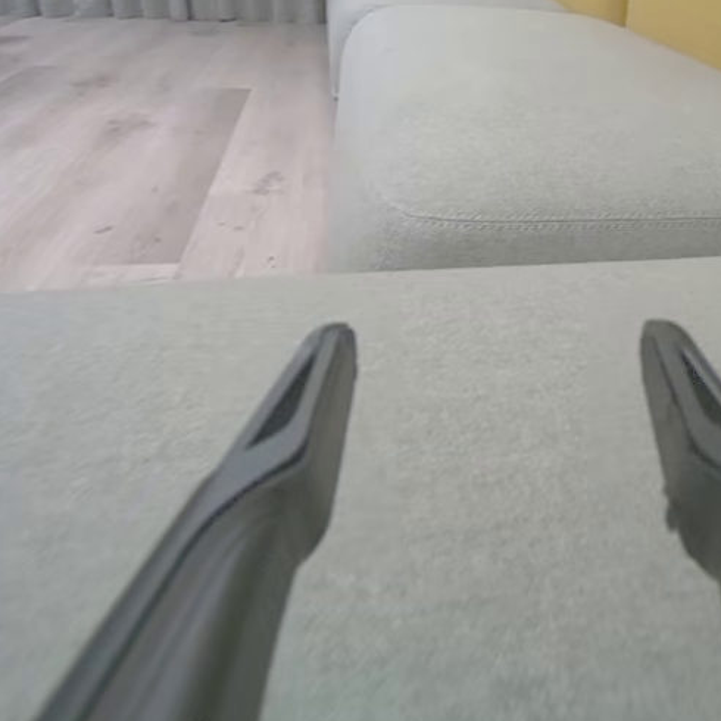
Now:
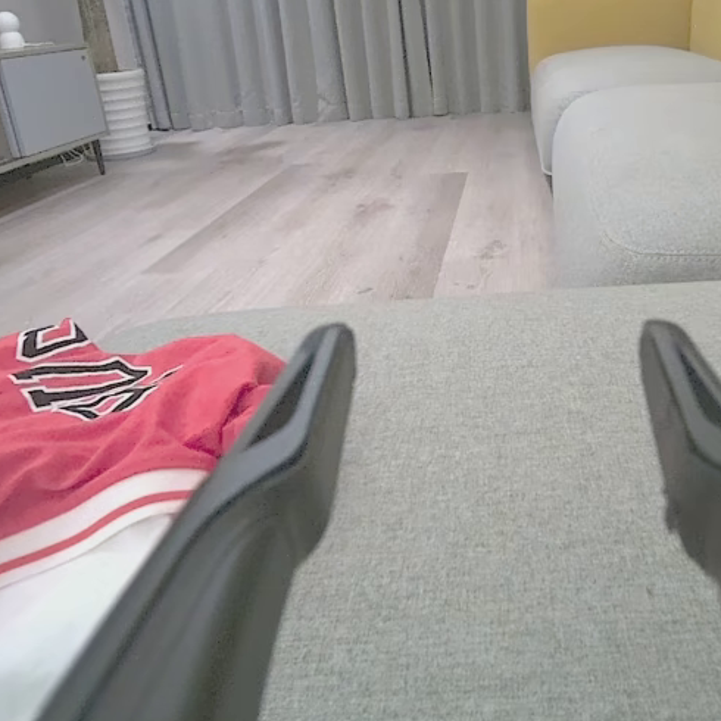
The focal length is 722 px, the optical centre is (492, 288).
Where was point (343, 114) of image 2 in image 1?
[105, 9]
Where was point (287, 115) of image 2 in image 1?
[33, 5]
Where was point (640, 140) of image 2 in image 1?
[429, 67]
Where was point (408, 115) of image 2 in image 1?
[186, 17]
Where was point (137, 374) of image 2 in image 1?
out of view
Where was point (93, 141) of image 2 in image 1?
out of view
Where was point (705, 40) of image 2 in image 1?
out of view
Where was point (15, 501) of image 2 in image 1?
out of view
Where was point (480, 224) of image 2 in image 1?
[258, 151]
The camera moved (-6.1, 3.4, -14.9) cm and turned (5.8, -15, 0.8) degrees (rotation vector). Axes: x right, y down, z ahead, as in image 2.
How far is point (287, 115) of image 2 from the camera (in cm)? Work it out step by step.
In image 1: (33, 5)
Lens distortion: too large to triangulate
Depth ≈ 378.5 cm
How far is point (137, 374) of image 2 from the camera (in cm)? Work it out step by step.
In image 1: out of view, so can't triangulate
Depth ≈ 35.5 cm
